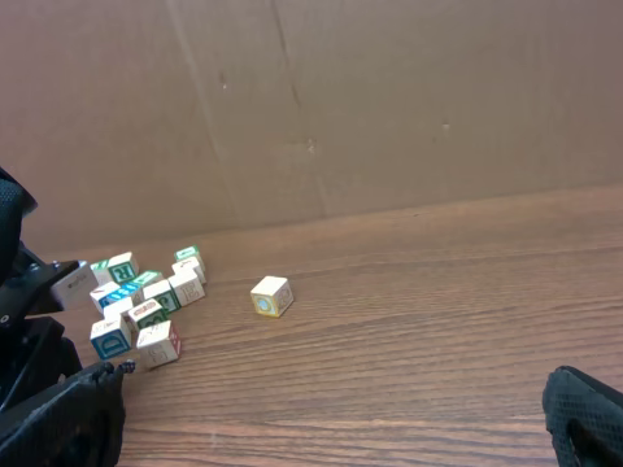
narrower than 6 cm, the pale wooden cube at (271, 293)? Yes
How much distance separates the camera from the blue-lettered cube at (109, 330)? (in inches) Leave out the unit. 17.0
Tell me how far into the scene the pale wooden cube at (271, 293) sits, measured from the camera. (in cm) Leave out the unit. 43.3
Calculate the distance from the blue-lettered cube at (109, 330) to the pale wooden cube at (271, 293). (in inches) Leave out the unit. 6.8
